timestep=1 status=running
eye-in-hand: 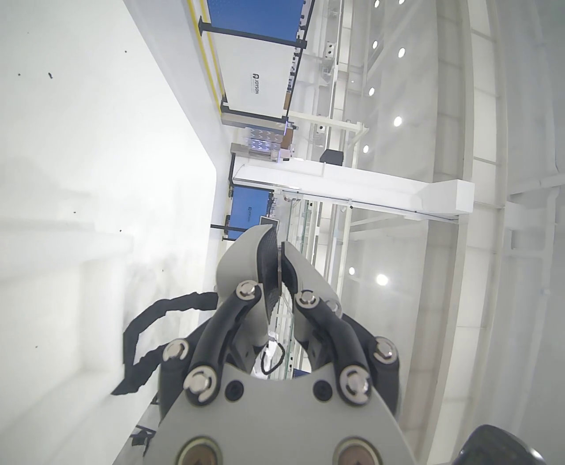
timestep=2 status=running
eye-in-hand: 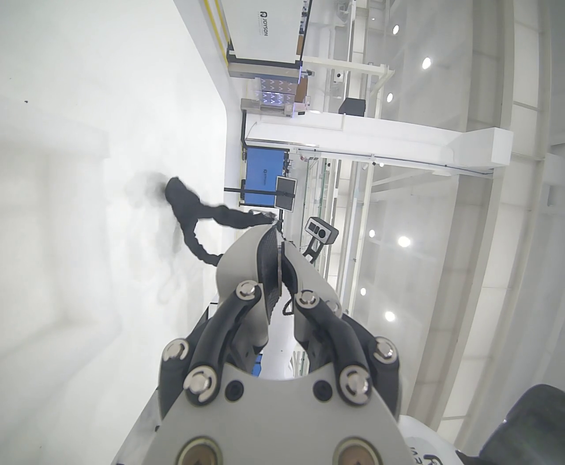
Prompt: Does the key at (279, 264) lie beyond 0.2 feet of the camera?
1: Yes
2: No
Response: 1

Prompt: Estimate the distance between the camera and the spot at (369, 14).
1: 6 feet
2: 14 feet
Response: 2

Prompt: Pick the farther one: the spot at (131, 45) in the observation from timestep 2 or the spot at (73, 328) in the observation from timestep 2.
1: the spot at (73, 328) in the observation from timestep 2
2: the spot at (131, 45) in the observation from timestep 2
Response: 2

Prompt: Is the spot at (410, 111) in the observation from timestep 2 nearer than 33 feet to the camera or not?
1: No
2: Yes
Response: 2

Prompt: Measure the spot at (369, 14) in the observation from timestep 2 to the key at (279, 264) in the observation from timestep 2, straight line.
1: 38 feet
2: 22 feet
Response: 2

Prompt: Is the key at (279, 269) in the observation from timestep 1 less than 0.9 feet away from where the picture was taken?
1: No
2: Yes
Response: 2

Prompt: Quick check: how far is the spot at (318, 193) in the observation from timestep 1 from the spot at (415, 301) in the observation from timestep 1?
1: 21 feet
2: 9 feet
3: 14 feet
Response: 2

